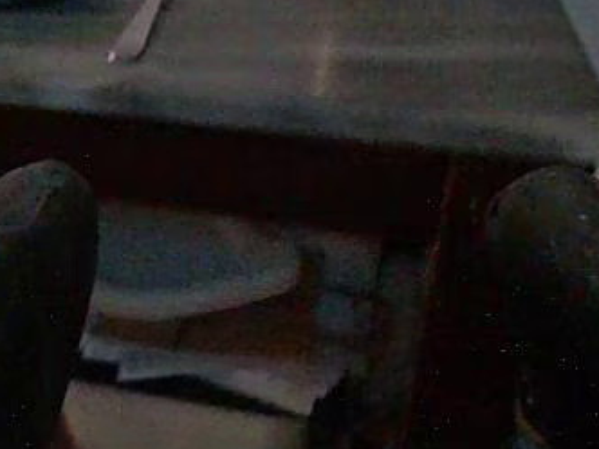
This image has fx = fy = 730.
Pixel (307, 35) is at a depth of 17 inches.
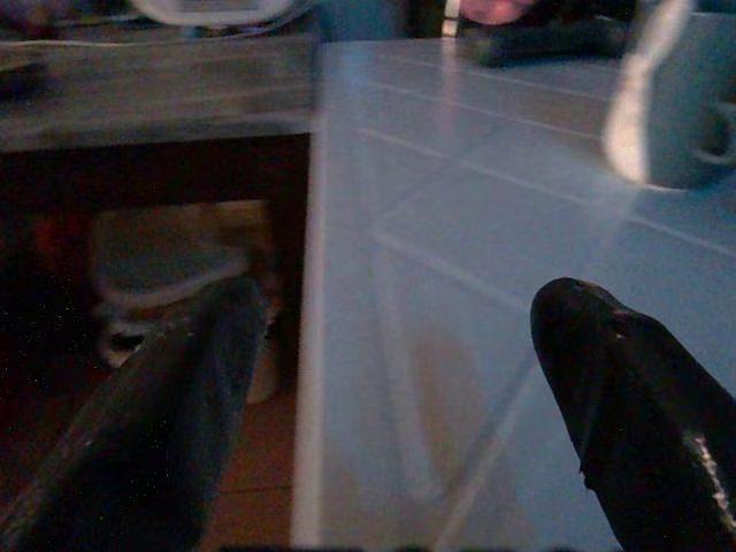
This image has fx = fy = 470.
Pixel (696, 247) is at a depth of 9 inches.
